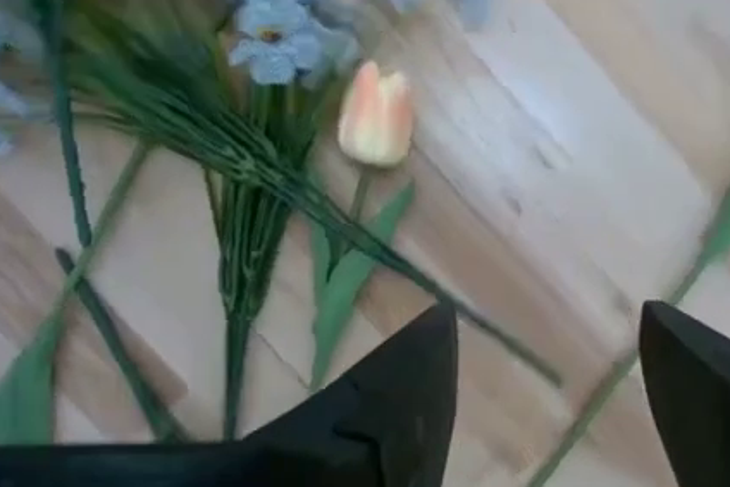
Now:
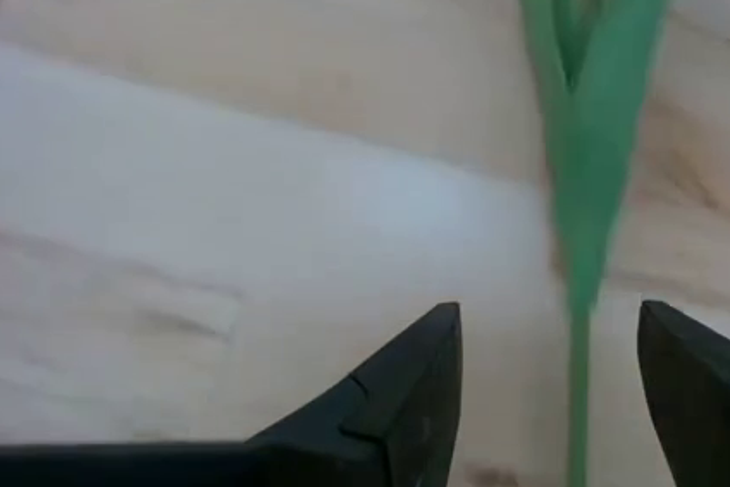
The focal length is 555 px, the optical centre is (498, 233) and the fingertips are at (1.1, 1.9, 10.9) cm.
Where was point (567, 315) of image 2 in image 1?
[693, 262]
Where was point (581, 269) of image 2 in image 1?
[713, 246]
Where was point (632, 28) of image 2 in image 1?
out of view
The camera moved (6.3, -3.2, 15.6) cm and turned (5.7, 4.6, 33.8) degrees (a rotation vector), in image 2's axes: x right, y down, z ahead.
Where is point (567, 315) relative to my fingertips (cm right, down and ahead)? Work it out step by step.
In image 1: (693, 262)
Lens distortion: small
Corrected for the turn = (693, 262) rotated by (-5.7, -4.6, -33.8) degrees = (646, 215)
Disparity in y = 215 - 315 = -100 px
Pixels from centre = 215 - 233 = -18 px
Depth = (focal length × move down - pixels from centre × move ahead) / disparity = (555 × (-3.2) - (-18) × 15.6) / (-100) = (-1776 - (-280.8)) / (-100) = -1495.2 / (-100) = 15.0 cm
Right of the camera = (x - centre x) × depth / focal length = (567 - 498) × 15.0 / 555 = 1.9 cm
Down from the camera = (y - centre y) × depth / focal length = (315 - 233) × 15.0 / 555 = 2.2 cm
Offset = (right, down, depth) - fingertips = (1.9, 2.2, 15.0) - (1.1, 1.9, 10.9) = (0.8, 0.3, 4.1) cm
Would closing now pinch that exact spot? no
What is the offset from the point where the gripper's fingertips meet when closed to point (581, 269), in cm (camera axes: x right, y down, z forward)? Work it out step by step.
In image 1: (713, 246)
Lens distortion: small
Corrected for the turn = (713, 246) rotated by (-5.7, -4.6, -33.8) degrees = (652, 191)
Disparity in y = 191 - 269 = -78 px
Pixels from centre = 191 - 233 = -42 px
Depth = (focal length × move down - pixels from centre × move ahead) / disparity = (555 × (-3.2) - (-42) × 15.6) / (-78) = (-1776 - (-655.2)) / (-78) = -1120.8 / (-78) = 14.4 cm
Right of the camera = (x - centre x) × depth / focal length = (581 - 498) × 14.4 / 555 = 2.2 cm
Down from the camera = (y - centre y) × depth / focal length = (269 - 233) × 14.4 / 555 = 0.9 cm
Offset = (right, down, depth) - fingertips = (2.2, 0.9, 14.4) - (1.1, 1.9, 10.9) = (1.1, -1.0, 3.5) cm
Would closing now pinch that exact spot? no
